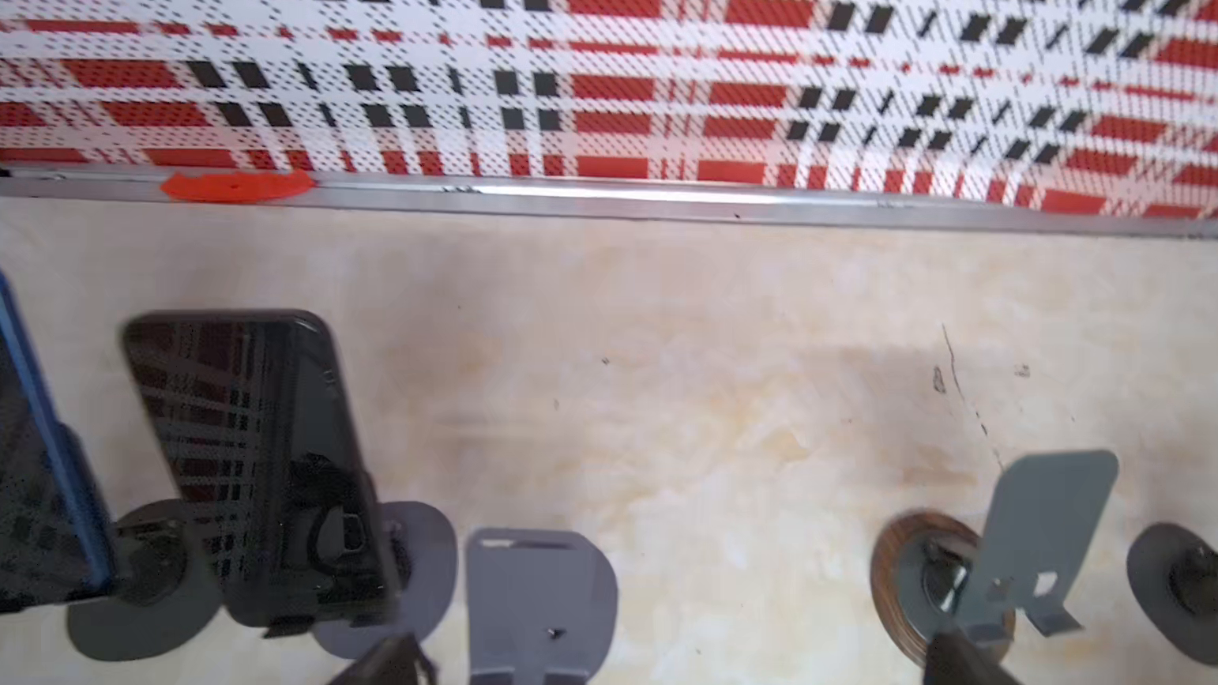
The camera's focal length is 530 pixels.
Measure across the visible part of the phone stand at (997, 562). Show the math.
True size ≈ 12.8 cm
Opposite edges: (877, 608), (1097, 525)
Size in the image = √((1097 - 877)² + (608 - 525)²) = 235 px
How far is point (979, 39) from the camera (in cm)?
42.3
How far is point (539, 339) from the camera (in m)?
0.404
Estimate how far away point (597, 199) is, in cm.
49.6
